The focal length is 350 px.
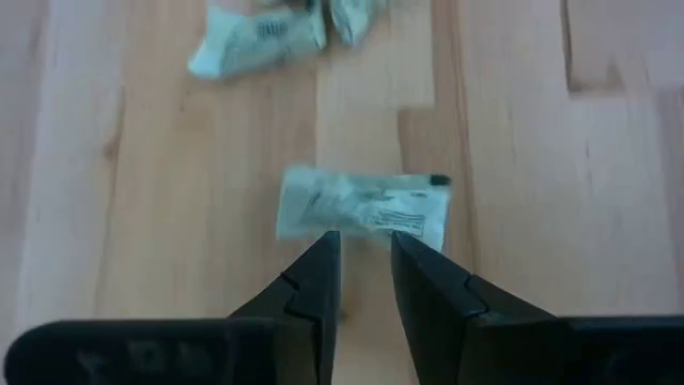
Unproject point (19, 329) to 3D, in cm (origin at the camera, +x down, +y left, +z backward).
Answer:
(5.9, 13.5, -14.6)

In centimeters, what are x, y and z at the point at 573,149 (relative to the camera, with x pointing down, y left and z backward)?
(-1.4, -7.7, -11.3)

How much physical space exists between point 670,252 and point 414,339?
0.282ft

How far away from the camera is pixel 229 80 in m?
0.14

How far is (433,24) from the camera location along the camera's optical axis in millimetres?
128

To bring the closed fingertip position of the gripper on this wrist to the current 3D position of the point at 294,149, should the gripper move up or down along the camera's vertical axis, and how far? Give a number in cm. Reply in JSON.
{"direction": "up", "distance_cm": 3.4}

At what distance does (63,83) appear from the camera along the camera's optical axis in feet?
0.52

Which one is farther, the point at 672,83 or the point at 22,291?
the point at 22,291

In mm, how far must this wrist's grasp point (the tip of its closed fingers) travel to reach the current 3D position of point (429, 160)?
38

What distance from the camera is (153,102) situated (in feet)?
0.48

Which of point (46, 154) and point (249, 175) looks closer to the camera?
point (249, 175)

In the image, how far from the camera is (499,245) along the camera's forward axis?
0.373 ft

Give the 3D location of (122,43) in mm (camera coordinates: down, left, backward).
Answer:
(-66, 98, -155)

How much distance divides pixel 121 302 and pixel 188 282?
0.102 feet

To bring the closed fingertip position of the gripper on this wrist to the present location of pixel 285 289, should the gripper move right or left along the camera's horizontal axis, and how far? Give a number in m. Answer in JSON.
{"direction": "left", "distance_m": 0.021}

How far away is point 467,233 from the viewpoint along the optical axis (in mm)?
116

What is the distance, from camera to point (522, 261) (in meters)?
0.11

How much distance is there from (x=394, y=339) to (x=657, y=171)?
9.9 centimetres

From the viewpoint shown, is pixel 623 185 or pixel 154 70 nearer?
pixel 623 185

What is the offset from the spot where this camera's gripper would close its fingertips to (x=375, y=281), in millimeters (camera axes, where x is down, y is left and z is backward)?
(13, -2, -11)

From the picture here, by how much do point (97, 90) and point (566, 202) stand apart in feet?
0.63

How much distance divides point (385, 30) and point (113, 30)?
0.405 feet

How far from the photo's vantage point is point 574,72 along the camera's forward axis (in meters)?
0.12

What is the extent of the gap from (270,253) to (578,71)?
0.407 feet

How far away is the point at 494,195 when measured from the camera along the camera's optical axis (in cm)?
11.6
